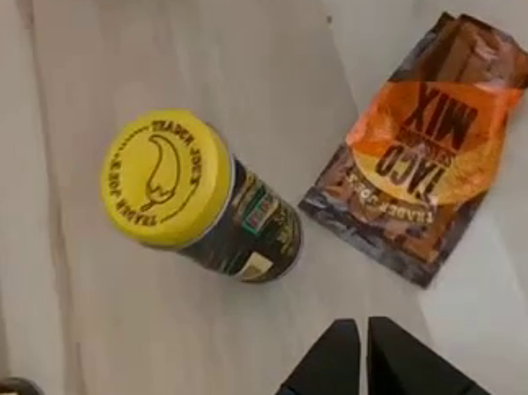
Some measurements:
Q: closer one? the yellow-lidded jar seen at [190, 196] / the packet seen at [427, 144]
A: the yellow-lidded jar
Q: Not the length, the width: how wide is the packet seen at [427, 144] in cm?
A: 7.5 cm
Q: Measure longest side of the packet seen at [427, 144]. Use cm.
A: 12.0 cm
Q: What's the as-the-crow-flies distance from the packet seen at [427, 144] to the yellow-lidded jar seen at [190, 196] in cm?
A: 13.7 cm
